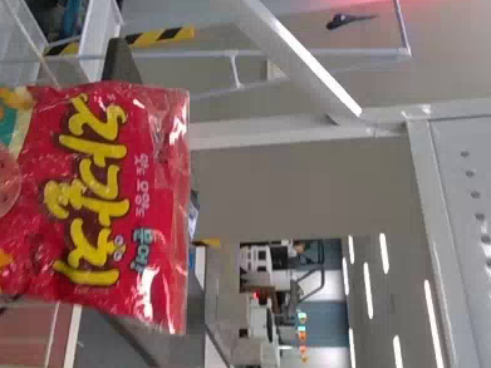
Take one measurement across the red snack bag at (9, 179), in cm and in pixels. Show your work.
Actual size: about 12.7 cm
Opposite edges: (3, 291), (14, 91)
Size in pixels = sqrt((14 - 3)^2 + (291 - 91)^2) = 200 px
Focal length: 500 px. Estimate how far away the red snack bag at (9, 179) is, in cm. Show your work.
Depth = focal length * actual size / size in pixels = 500 * 12.7 / 200 = 31.8 cm
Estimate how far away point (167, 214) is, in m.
0.336
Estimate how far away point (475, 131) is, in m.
0.326
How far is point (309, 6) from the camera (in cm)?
201.3
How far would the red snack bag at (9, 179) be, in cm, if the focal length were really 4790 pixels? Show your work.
Depth = focal length * actual size / size in pixels = 4790 * 12.7 / 200 = 304.2 cm
